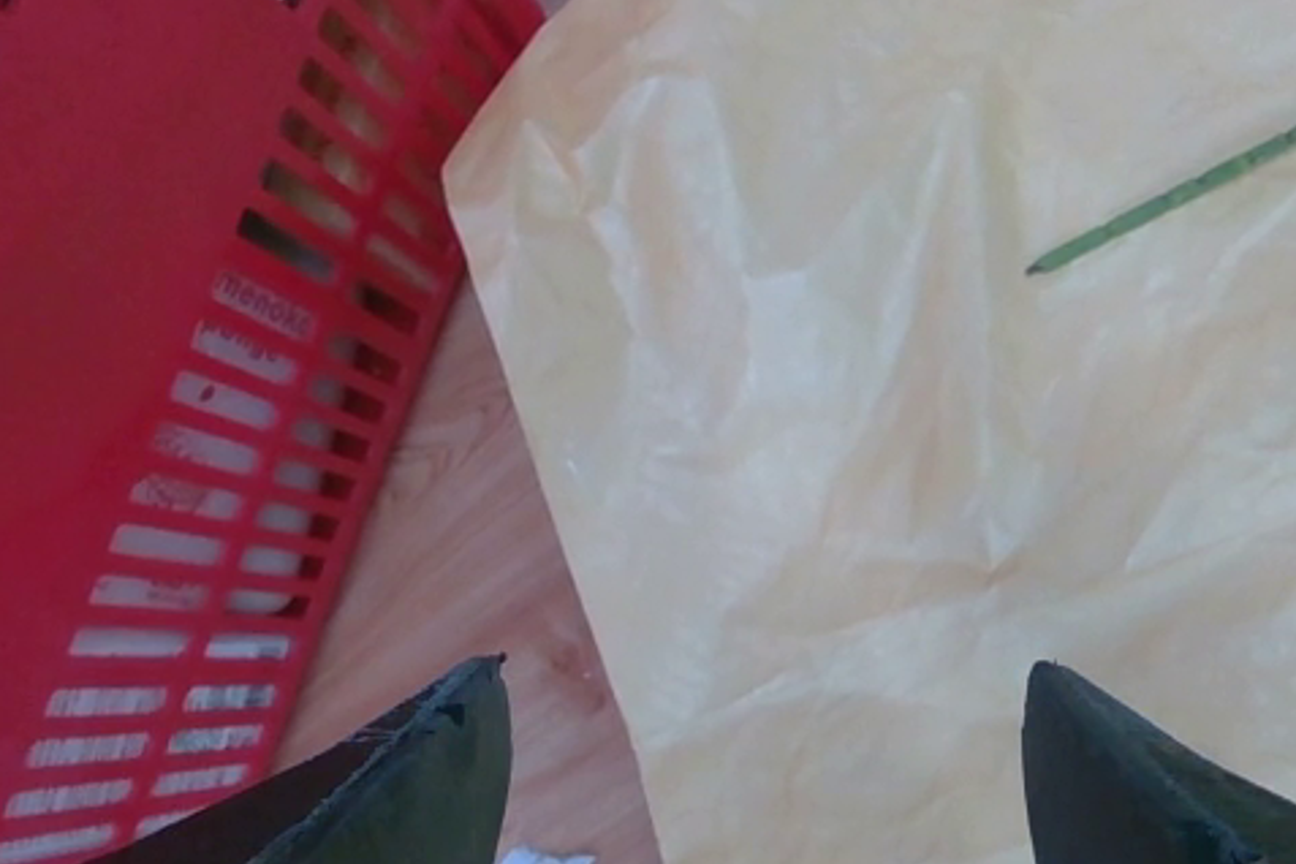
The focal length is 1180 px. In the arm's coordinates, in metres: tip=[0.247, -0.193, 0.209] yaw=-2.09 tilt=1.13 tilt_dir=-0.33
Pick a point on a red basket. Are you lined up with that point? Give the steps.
Red basket: pixel (28, 254)
Where the gripper would land if it went straight down: (1020, 741)
Error right in the picture: about -0.190 m
Error up in the picture: about 0.103 m
Picture right, in the arm's axes = (cos(yaw), sin(yaw)) = (cos(-2.09), sin(-2.09)) = (-0.496, -0.868)
Picture up, in the arm's axes = (-sin(yaw), cos(yaw)) = (0.868, -0.496)
Move = error right * picture right + error up * picture up = -0.190 * (-0.496, -0.868) + 0.103 * (0.868, -0.496) = (0.184, 0.114) m
Target = tip + move = (0.247, -0.193) + (0.184, 0.114) = (0.431, -0.079) m
Distance to move = sqrt(0.184^2 + 0.114^2) = 0.216 m
Lined up (within 0.02 m)? 0.216 >= 0.02, so no
